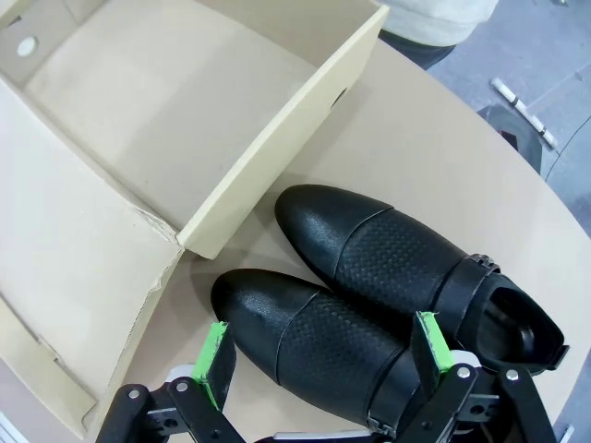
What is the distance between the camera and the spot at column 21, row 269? About 9.9 in from the camera.
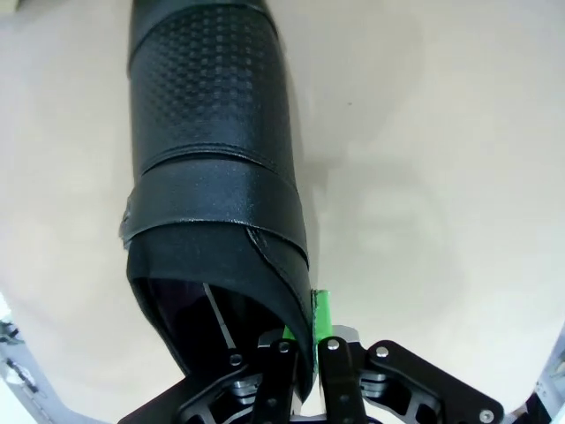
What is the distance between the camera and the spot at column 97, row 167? About 7.7 in from the camera.
